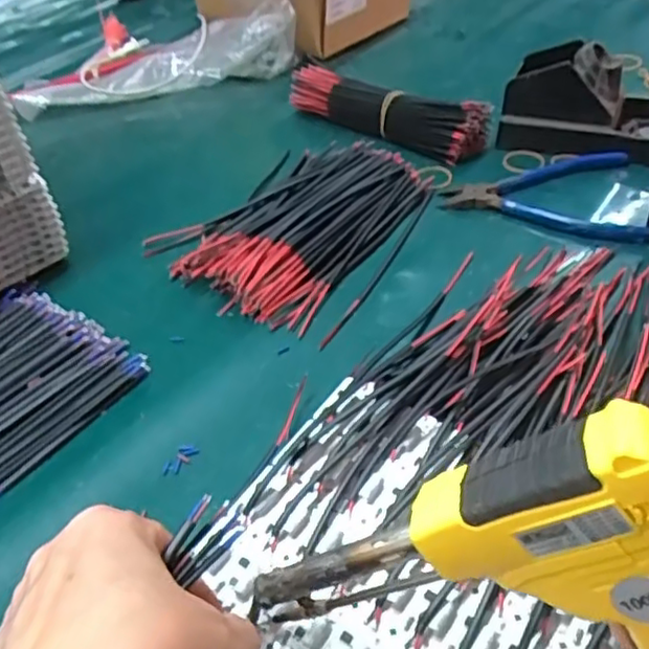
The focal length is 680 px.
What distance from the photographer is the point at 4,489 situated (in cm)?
37.4

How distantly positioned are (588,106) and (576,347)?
25.7 cm

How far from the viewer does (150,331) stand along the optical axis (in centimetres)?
46.2

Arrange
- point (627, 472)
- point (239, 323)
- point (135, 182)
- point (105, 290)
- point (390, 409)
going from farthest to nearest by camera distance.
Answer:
point (135, 182)
point (105, 290)
point (239, 323)
point (390, 409)
point (627, 472)

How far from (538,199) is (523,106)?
3.73 inches

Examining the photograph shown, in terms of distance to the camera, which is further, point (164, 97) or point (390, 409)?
point (164, 97)

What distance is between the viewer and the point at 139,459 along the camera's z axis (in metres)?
0.380

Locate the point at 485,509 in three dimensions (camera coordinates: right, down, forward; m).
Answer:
(0.047, 0.054, 0.199)

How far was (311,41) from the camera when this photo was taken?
760mm

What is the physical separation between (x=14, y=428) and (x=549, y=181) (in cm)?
42.6

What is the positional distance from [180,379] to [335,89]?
13.81 inches

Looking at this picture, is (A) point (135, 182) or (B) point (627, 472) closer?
(B) point (627, 472)

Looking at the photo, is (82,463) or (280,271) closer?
(82,463)

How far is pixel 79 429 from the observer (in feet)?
1.319

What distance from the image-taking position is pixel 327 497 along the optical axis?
0.333 m

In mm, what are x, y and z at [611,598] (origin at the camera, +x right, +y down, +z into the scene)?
(85, 81, 201)

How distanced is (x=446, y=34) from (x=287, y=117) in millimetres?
247

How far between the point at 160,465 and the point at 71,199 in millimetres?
326

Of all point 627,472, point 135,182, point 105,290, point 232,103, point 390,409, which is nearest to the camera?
point 627,472

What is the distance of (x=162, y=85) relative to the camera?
0.747 metres

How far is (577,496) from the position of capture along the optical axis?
0.607 feet

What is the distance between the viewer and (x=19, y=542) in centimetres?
34.3

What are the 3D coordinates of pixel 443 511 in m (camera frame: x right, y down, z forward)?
(0.037, 0.058, 0.210)
